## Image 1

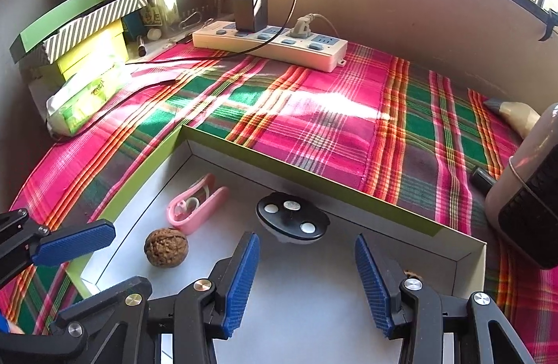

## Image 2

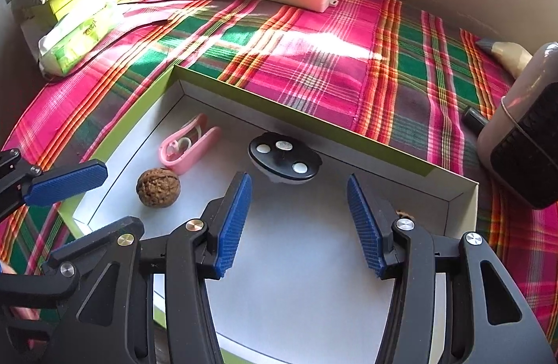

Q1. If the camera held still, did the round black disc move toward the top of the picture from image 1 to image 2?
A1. yes

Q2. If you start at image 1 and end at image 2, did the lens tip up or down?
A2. down

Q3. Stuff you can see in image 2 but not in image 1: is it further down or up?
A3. down

